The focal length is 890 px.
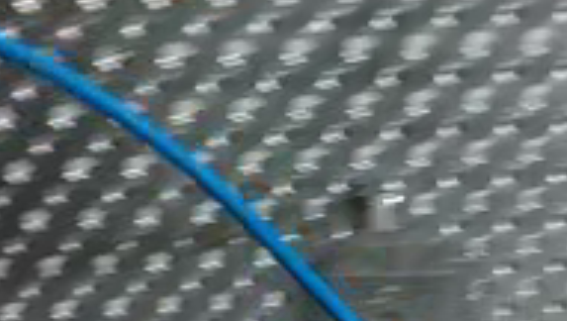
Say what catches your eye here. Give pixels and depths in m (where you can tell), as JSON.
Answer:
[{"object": "blue cable", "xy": [111, 102]}, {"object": "holder", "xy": [369, 212], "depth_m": 0.327}]

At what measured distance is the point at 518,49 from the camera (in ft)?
0.988

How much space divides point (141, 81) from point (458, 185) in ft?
0.379

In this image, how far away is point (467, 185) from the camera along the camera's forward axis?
320mm

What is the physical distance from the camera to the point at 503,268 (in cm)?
33.5

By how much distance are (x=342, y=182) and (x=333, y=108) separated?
0.029 meters

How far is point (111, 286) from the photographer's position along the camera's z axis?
0.350 meters

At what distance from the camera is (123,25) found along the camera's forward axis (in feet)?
0.992

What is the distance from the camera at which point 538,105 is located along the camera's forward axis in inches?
12.17

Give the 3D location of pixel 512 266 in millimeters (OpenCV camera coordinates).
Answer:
(88, 40, 335)

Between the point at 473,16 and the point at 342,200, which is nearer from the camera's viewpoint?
the point at 473,16

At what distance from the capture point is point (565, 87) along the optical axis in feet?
1.006

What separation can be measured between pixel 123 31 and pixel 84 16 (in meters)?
0.012

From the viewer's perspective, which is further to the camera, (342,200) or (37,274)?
(37,274)

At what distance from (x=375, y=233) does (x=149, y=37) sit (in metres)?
0.105

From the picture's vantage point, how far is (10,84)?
1.038 ft

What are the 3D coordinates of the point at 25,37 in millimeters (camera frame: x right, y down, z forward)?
(-82, -39, 307)

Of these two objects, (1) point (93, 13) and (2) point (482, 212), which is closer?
(1) point (93, 13)
